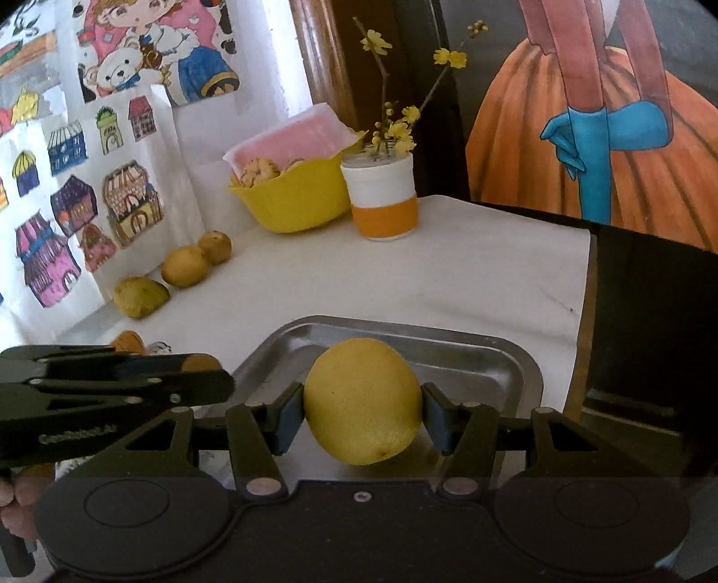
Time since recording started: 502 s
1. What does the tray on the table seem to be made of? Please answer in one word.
Metal
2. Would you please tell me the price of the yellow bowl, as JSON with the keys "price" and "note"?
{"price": null, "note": "The price of the yellow bowl can't be told from the photo."}
3. 10 centimeters — is the white table at <471, 278> closer than that to the camera? Reply YES or NO.
NO
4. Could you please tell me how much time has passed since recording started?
502 seconds
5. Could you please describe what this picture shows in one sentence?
A black gripper holds a round yellow object, which looks like a fruit, over a metal tray on a white-covered table, with a yellow bowl, a cup of yellow flowers, a few small fruits and colourful drawings around it.
6. Which of these is closer to the viewer: pixel <177, 57> or the steel tray at <507, 363>?
the steel tray at <507, 363>
7. What's the depth to pixel <297, 438>? Roughly is fine.
19 centimeters
8. Which is more close to camera, pixel <360, 468> or pixel <437, 142>?
pixel <360, 468>
